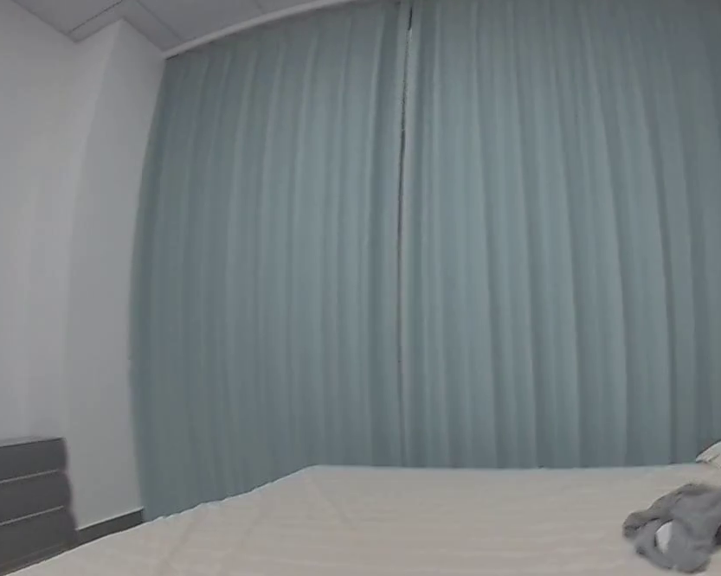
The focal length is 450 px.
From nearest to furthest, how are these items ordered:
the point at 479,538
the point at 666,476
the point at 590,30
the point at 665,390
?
the point at 479,538 < the point at 666,476 < the point at 665,390 < the point at 590,30

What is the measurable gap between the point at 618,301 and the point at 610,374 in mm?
321

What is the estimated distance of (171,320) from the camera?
254.2cm

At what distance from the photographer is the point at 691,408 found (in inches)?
58.82

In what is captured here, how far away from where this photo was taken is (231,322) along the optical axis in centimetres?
238.5

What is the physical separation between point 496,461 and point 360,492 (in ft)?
2.618

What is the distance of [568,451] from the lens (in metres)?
1.647

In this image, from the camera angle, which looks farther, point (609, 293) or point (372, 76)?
point (372, 76)

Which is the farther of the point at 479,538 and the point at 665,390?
the point at 665,390

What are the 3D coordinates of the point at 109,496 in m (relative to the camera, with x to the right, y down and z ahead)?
(-1.438, 1.015, 2.245)

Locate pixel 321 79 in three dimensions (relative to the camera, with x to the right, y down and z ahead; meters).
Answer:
(-0.247, -1.129, 2.501)

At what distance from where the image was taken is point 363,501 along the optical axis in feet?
3.728

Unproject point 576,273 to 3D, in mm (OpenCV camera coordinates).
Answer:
(905, -93, 1792)

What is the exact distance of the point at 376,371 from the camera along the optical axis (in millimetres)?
2040

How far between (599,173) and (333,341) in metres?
1.433

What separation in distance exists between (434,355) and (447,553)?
1290 mm

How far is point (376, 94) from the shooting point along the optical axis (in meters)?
2.343

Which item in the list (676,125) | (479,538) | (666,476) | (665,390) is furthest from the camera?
(676,125)

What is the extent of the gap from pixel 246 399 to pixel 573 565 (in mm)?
1943

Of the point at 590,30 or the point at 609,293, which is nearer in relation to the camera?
the point at 609,293

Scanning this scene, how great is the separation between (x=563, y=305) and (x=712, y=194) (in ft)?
2.908

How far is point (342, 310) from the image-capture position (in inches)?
85.11

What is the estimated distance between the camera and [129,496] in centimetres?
235.7
